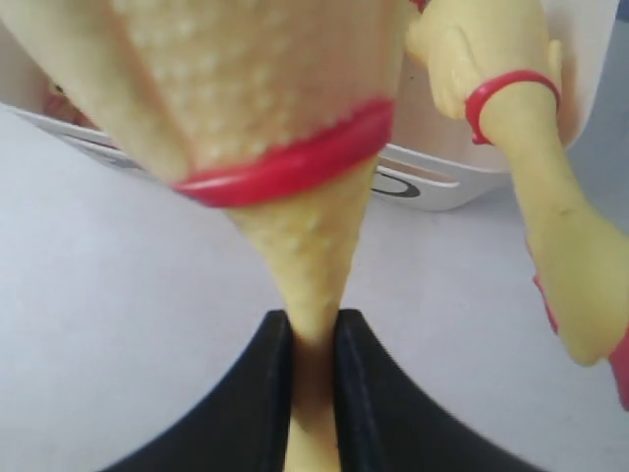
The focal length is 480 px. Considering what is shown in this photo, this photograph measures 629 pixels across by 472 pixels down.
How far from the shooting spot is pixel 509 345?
37.6cm

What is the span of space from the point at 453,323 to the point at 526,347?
5.7cm

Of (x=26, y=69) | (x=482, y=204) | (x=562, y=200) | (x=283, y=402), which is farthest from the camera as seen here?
(x=482, y=204)

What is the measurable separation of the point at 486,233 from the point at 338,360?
325mm

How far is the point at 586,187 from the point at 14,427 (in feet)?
1.595

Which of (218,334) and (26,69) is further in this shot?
(218,334)

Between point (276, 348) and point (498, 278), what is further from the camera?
point (498, 278)

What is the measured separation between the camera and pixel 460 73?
26.9 centimetres

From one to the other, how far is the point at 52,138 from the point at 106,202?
7.3cm

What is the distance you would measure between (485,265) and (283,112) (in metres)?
0.349

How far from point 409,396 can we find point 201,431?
32 millimetres

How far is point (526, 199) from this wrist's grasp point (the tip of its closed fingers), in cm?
14.1

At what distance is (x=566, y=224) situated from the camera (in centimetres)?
19.3

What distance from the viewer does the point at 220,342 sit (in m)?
0.375

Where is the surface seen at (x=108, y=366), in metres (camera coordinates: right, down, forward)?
(-0.156, 0.115, 0.372)

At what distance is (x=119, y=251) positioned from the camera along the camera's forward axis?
38.9cm

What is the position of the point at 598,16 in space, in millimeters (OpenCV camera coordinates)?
(166, -116, 285)

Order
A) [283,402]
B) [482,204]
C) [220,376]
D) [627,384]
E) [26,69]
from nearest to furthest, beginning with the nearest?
[283,402], [627,384], [26,69], [220,376], [482,204]

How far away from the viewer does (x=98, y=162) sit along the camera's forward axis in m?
0.404

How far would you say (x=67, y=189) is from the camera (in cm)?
39.9

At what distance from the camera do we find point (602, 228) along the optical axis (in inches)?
7.27

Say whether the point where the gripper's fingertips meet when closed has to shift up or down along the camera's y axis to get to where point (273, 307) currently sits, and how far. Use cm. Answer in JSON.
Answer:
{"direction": "down", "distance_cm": 4.0}

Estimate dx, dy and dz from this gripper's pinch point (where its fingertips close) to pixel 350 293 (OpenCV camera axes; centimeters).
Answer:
(3.0, 3.0, 26.3)

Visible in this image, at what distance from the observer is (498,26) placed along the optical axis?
260mm

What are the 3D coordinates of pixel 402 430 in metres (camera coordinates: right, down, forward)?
(0.012, 0.030, 0.068)

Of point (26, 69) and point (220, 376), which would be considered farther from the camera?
point (220, 376)

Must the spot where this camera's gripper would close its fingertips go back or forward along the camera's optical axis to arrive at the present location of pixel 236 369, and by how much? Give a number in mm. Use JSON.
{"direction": "back", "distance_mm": 32}
